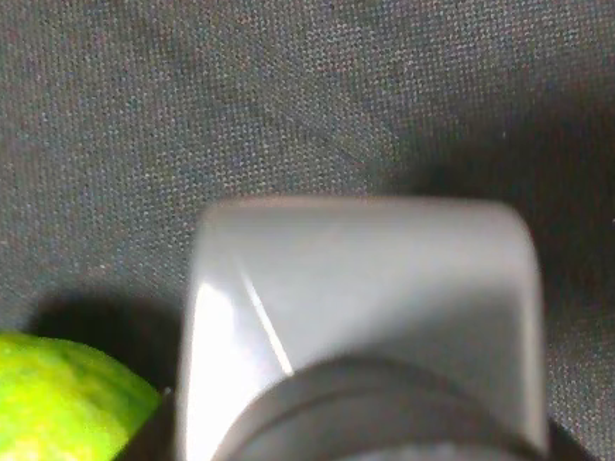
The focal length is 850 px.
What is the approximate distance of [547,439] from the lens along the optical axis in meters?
0.095

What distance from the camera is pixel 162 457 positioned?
98 millimetres

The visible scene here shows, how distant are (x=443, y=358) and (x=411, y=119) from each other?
0.576 feet

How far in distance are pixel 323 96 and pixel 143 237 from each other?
0.069 metres

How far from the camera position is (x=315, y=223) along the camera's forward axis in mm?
94

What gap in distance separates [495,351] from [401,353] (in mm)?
10

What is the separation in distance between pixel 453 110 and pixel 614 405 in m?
0.098

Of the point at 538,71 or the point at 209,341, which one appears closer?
the point at 209,341

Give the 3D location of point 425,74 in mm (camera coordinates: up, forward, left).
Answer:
(47, 258, -36)

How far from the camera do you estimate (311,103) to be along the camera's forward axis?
10.20 inches

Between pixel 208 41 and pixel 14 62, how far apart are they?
0.059 m

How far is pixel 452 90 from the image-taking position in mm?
258

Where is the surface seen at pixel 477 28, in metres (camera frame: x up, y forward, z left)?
(0.061, 0.258, -0.051)

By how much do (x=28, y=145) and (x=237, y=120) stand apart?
6.3 centimetres

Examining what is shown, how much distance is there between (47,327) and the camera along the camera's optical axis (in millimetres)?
258

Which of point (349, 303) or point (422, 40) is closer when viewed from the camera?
point (349, 303)

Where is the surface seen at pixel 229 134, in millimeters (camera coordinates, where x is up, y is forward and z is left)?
(29, 261, 24)

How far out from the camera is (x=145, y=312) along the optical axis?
0.258 m

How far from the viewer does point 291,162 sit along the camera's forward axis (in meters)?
0.259

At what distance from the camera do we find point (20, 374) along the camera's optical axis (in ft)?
0.682

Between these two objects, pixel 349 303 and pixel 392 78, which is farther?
pixel 392 78
